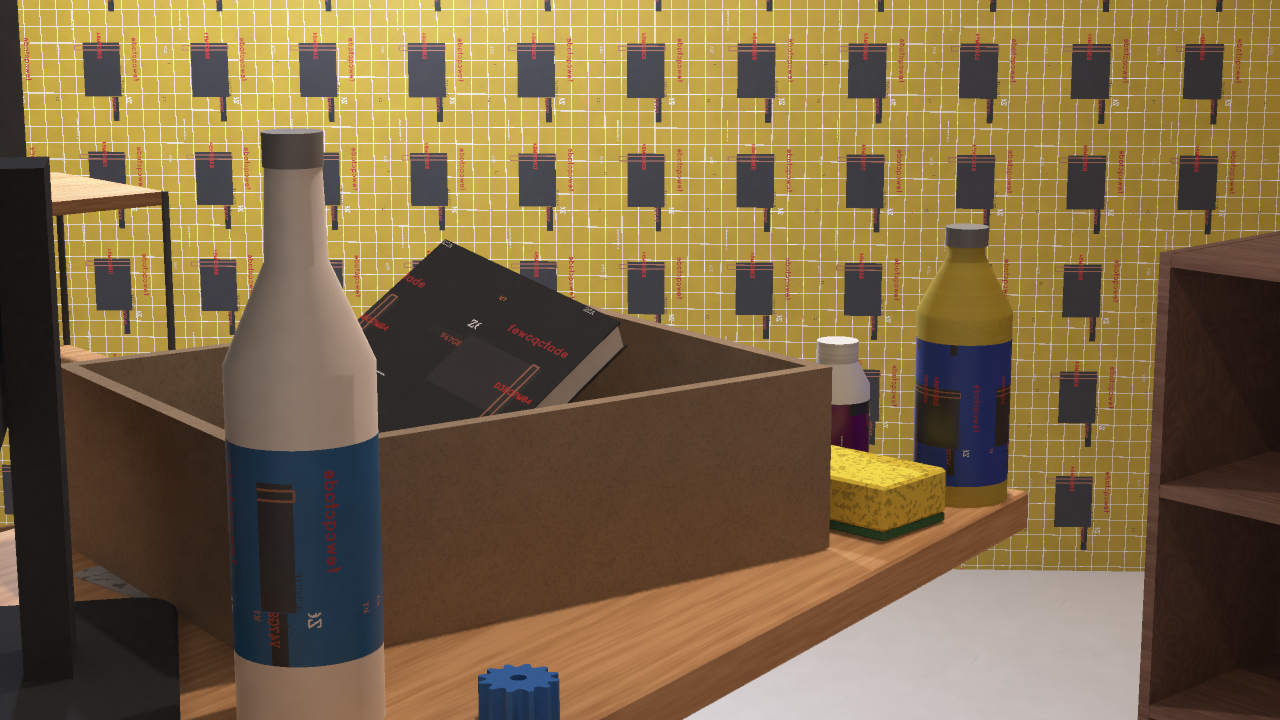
Query: Of the gear at pixel (x=519, y=694) and the spot at pixel (x=570, y=223), which has the smaller depth?
Result: That's the gear at pixel (x=519, y=694).
Query: Tell me the distance from the viewpoint to the spot at pixel (x=875, y=440).
Result: About 4.3 m.
Query: i need the depth for the bottle at pixel (x=964, y=373)
Result: I'd say 1.5 m.
Query: Checking: how far is the spot at pixel (x=242, y=649) from my camera right now?
Result: 1.1 m or so.
Query: What is the distance between the camera and the spot at pixel (x=390, y=586)?
Result: Close to 1.2 m.
Query: How far is the spot at pixel (x=24, y=318) from me, looking through this camera?
Result: Close to 1.1 m.
Query: Guess how far the spot at pixel (x=399, y=342) is from the lens.
Result: Somewhere near 1.4 m.
